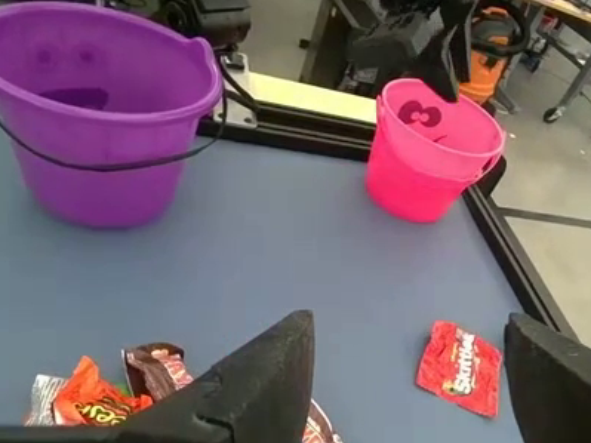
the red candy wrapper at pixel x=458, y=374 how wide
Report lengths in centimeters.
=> Roughly 7.2 centimeters.
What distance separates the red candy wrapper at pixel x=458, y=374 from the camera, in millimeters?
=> 418 millimeters or so.
